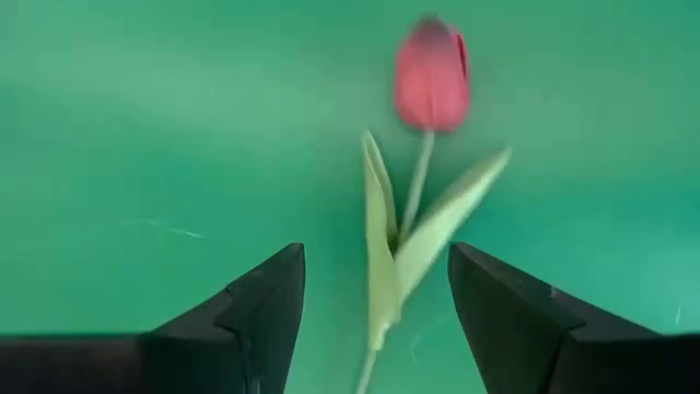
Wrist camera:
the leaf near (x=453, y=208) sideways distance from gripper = Right by 0.040 m.
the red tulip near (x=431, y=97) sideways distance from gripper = Right by 0.025 m.
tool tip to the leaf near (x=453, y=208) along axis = 0.062 m.
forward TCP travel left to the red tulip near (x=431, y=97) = 0.061 m.
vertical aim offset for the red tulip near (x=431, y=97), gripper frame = Up by 0.041 m.
